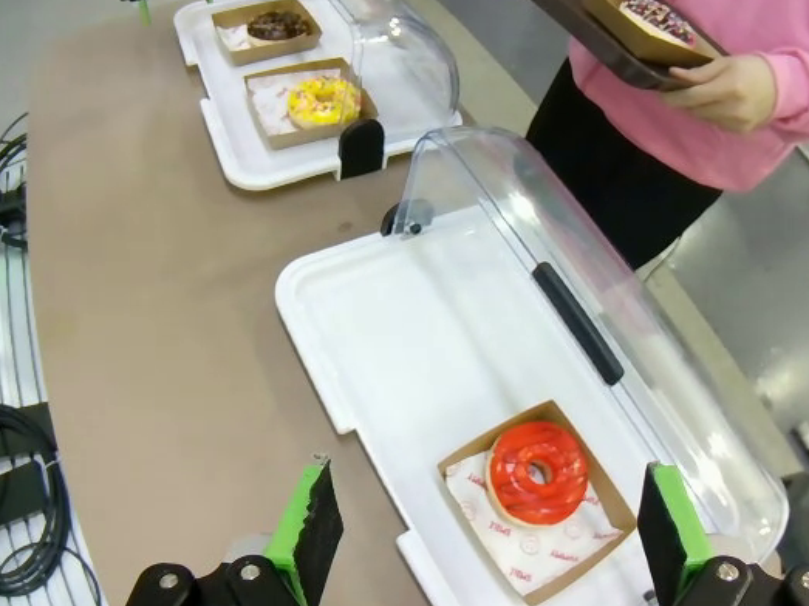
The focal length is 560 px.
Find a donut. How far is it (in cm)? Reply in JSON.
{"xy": [535, 445], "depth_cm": 47.5}
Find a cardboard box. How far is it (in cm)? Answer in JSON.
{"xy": [619, 512], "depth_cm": 47.6}
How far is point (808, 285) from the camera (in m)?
2.192
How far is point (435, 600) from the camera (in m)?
0.408
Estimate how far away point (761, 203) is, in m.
2.386
